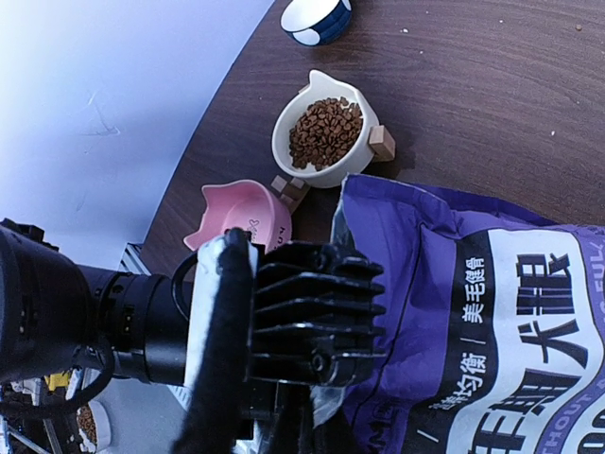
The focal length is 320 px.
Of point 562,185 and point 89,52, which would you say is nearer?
point 562,185

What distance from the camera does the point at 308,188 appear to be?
402 millimetres

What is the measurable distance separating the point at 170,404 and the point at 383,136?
51.0 centimetres

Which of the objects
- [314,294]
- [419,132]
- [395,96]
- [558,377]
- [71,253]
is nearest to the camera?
[314,294]

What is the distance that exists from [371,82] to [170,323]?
38.5cm

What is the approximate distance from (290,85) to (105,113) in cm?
35.8

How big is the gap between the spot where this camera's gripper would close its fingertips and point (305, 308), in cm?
4.7

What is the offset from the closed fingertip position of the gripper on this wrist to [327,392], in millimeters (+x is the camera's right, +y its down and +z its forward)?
(4, -11, -16)

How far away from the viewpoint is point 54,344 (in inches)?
3.17

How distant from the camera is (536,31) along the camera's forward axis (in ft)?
0.91

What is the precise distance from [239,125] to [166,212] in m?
0.22

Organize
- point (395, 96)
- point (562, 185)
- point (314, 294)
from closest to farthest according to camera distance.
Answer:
point (314, 294)
point (562, 185)
point (395, 96)

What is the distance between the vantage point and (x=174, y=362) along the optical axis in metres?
0.12

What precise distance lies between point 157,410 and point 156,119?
551mm

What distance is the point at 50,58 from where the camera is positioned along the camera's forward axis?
38.1 cm

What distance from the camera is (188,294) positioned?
135 millimetres

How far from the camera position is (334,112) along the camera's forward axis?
1.222 ft

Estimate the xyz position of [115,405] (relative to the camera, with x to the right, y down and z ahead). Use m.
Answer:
(-0.418, 0.393, 0.537)

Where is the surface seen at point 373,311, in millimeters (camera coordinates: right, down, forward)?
(15, 19, 69)

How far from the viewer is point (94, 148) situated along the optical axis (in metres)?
0.51

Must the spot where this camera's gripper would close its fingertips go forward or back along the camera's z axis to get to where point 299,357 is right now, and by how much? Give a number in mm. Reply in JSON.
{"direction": "back", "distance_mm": 30}

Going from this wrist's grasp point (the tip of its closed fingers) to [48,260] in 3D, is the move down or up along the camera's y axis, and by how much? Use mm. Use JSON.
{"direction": "up", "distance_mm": 41}

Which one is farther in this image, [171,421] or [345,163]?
[171,421]

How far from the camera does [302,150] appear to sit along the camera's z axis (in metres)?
0.39

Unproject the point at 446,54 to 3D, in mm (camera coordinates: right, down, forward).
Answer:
(178, -217, 342)

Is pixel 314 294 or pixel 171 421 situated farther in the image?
pixel 171 421

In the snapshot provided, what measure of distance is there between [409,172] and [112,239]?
602mm
